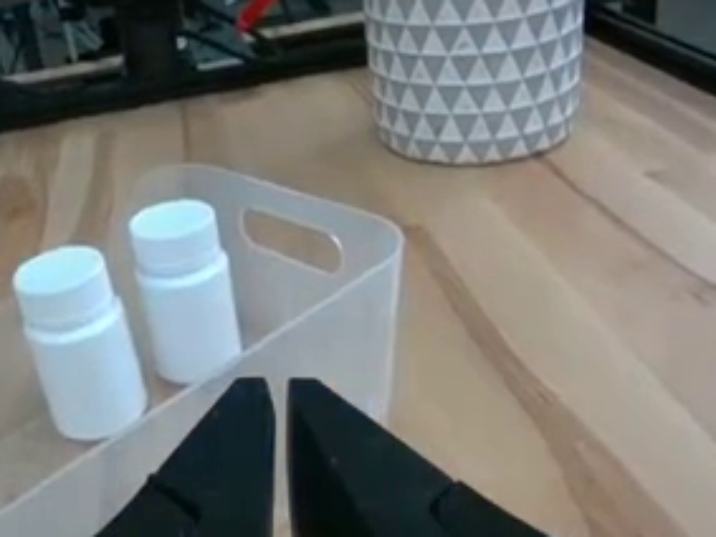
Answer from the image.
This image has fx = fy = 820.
Which of the point at (583, 338) and the point at (623, 495) is the camera farther from? the point at (583, 338)
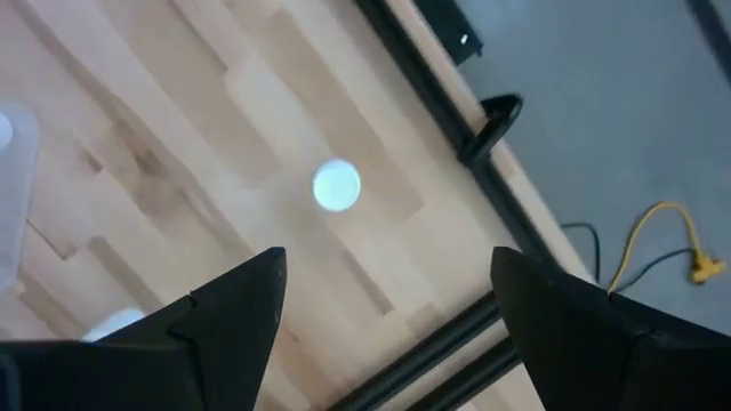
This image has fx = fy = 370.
Which of the point at (287, 211) and the point at (207, 348) is the camera farther from? the point at (287, 211)
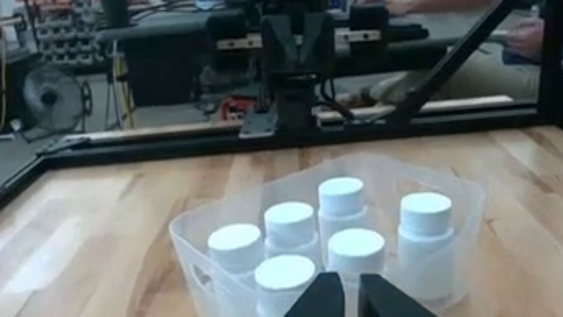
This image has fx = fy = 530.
Which of the point at (499, 112) and the point at (550, 222) is the camera farther from? the point at (499, 112)
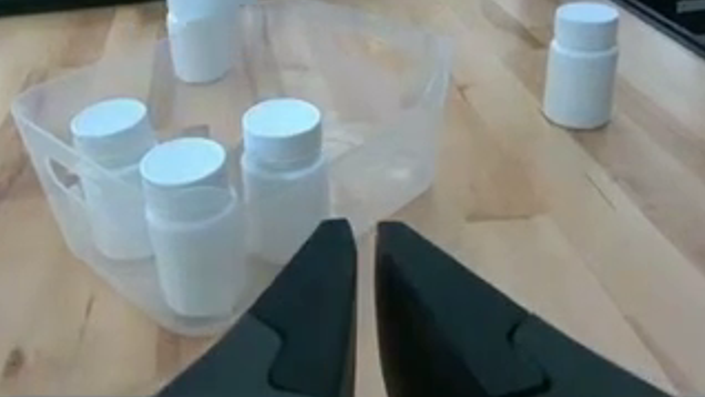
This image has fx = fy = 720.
Which of the point at (555, 205) and the point at (116, 384) is the camera farther from? the point at (555, 205)
